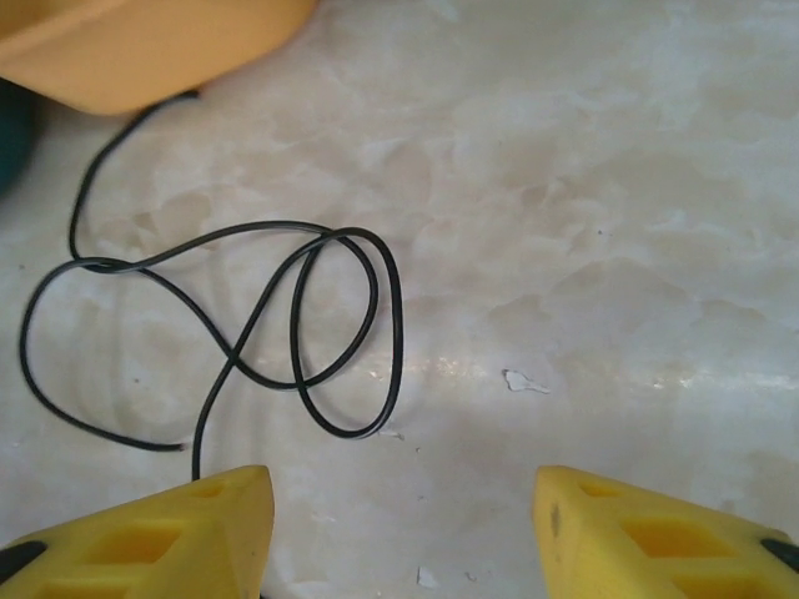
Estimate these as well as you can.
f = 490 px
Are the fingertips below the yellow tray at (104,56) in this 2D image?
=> Yes.
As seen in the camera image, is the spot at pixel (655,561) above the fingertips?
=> No.
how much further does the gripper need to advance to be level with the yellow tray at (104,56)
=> 12.7 cm.
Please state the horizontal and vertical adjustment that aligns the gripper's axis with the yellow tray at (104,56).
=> Left: 10.6 cm / up: 7.7 cm.
